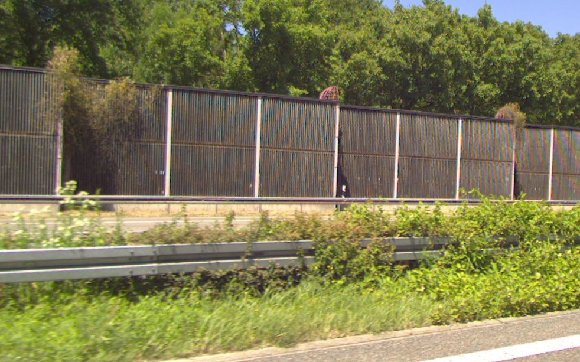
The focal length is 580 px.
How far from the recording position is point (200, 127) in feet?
89.6

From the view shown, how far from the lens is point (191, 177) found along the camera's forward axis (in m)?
27.3

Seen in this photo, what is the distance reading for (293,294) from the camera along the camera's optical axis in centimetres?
689

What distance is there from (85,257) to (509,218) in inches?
229

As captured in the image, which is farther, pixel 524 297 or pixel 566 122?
pixel 566 122

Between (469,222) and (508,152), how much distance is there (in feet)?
91.2

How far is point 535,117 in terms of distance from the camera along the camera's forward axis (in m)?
39.4

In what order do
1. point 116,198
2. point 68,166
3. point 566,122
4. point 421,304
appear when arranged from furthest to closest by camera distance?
1. point 566,122
2. point 68,166
3. point 116,198
4. point 421,304

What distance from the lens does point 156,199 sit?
26.9 meters

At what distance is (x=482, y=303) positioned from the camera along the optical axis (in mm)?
6604

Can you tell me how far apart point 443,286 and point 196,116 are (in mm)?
21526

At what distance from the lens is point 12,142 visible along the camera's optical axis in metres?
23.7

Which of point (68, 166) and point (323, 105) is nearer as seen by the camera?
point (68, 166)

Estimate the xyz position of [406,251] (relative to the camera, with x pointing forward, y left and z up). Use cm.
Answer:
(762, -156, -90)

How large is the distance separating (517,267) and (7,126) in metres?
21.2

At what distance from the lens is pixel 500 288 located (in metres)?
6.90

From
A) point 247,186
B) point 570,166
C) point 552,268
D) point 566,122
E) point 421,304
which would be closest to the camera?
point 421,304

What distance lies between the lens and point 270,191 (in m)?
28.2

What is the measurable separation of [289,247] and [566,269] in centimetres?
408

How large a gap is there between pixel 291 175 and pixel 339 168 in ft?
11.8

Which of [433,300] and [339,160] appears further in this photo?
[339,160]

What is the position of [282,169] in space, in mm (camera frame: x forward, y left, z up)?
(28386, 283, 553)

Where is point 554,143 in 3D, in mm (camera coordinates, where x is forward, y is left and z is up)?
(36574, -17501, 2387)
